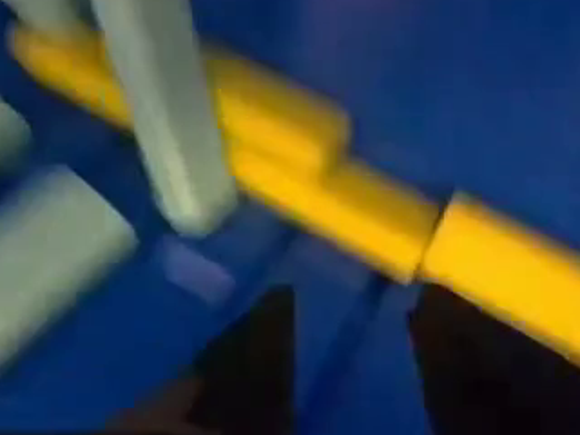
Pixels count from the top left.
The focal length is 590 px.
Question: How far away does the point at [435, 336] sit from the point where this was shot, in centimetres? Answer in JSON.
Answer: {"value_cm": 9.1}

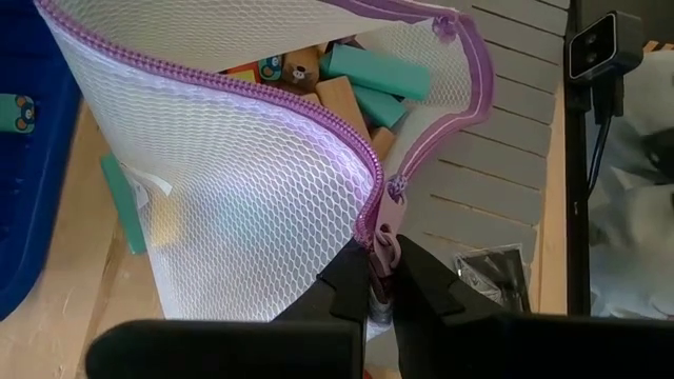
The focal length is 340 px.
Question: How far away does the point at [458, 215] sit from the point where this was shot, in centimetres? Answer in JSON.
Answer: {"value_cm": 29.1}

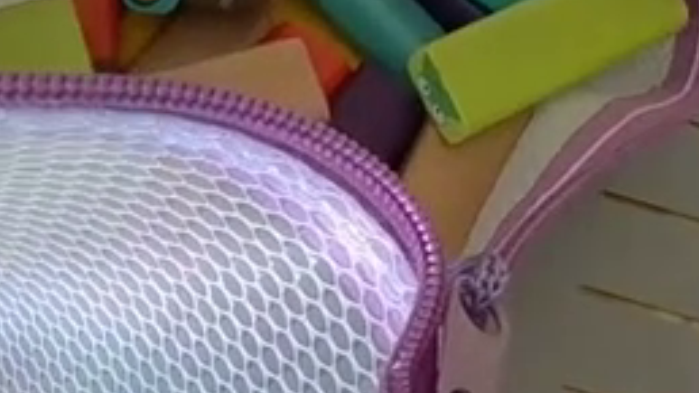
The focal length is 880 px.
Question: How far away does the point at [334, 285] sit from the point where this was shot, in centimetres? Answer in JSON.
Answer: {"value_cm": 11.3}

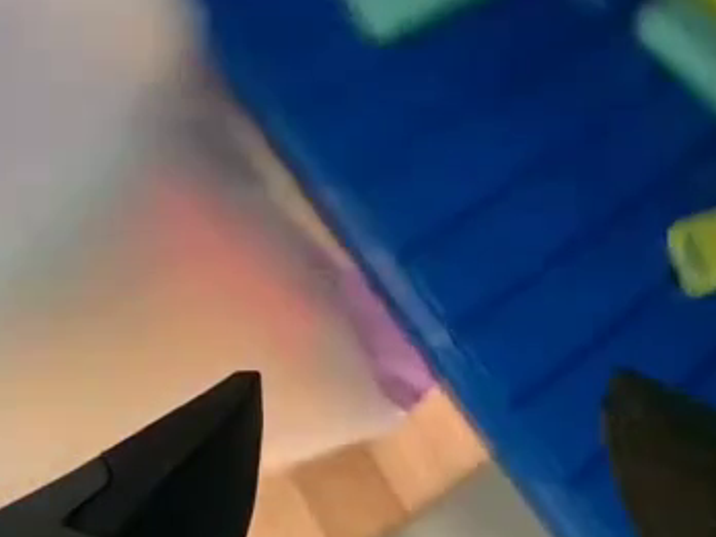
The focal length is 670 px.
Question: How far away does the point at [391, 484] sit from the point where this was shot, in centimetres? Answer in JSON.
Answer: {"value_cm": 24.5}

